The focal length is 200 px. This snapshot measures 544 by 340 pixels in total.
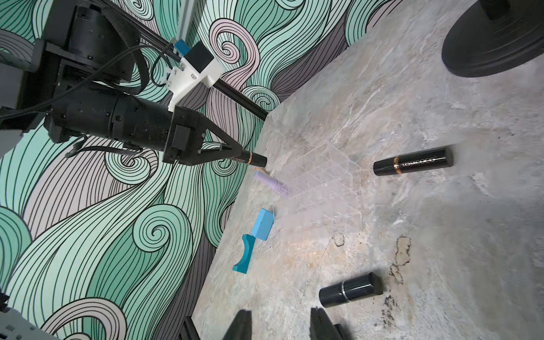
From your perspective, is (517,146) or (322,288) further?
(322,288)

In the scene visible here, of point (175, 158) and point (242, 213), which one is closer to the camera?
point (175, 158)

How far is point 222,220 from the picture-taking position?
695mm

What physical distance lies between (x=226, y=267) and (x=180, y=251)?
20.9 centimetres

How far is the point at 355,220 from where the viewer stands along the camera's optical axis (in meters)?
0.255

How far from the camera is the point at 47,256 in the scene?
0.483 meters

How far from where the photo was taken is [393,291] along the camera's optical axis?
0.195m

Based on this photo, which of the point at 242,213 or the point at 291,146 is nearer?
the point at 291,146

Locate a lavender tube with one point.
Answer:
[271,184]

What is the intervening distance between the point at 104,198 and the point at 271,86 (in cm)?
58.6

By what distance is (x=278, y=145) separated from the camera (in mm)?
510

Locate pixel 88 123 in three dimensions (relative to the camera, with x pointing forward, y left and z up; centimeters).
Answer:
(21.6, 19.1, 4.5)

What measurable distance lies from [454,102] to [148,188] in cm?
69.0

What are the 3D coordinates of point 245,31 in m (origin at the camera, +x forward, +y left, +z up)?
(0.597, 0.078, 0.381)

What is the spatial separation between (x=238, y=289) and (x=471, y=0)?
55.1 centimetres

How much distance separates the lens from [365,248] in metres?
0.233

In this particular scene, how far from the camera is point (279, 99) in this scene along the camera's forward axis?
0.728 metres

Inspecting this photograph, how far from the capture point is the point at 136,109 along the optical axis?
0.231 metres
